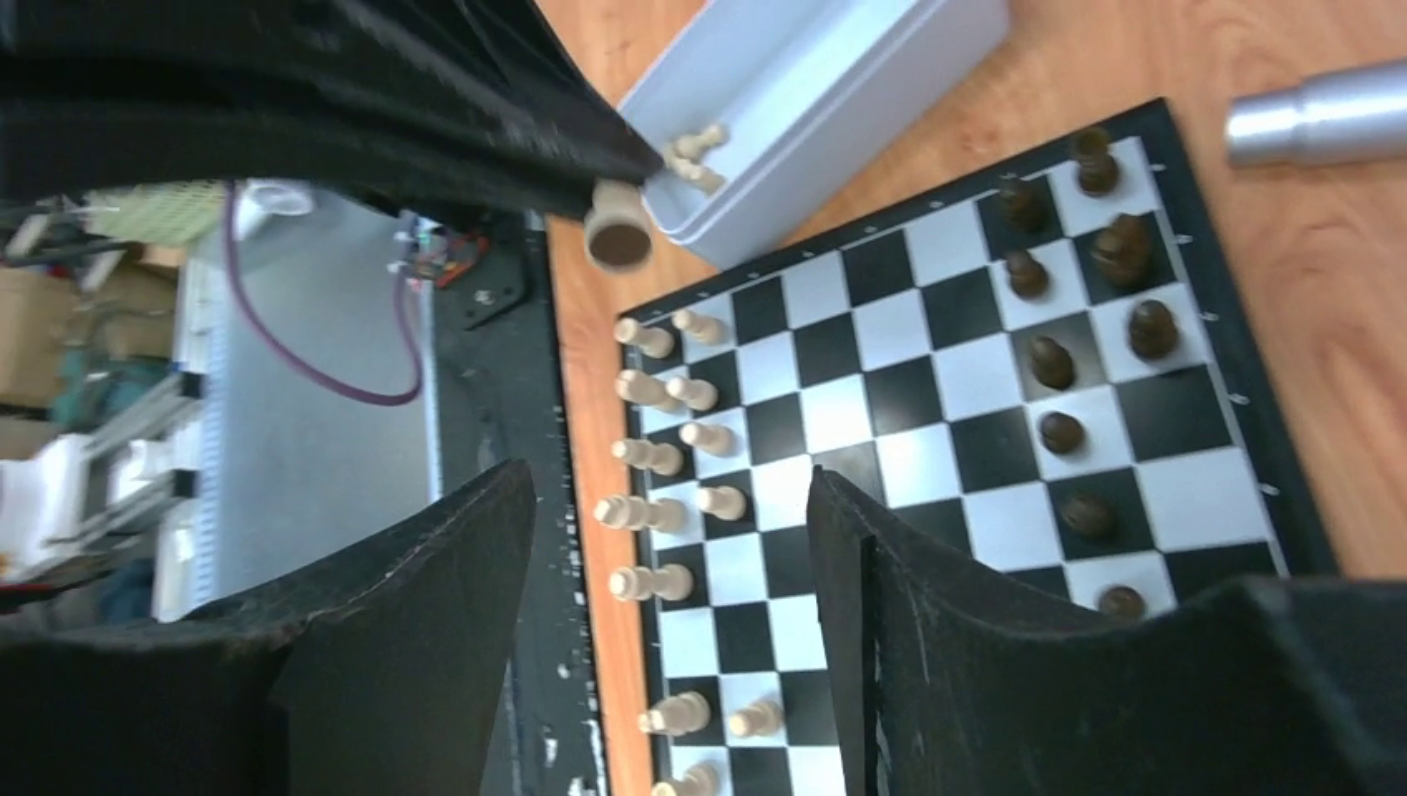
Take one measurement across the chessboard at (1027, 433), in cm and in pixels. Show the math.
Actual span ≈ 26.6 cm
Edge pixels: (618, 597), (1253, 344)
Span in the image = √((1253 - 618)² + (597 - 344)²) = 684 px
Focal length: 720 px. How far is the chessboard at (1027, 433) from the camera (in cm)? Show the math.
Distance from the camera = focal length × actual span / span in the image = 720 × 26.6 / 684 = 28.0 cm
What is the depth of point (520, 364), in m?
0.485
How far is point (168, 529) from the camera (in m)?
0.754
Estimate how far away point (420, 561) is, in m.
0.092
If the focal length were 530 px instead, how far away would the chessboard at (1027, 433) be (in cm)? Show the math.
Distance from the camera = focal length × actual span / span in the image = 530 × 26.6 / 684 = 20.6 cm
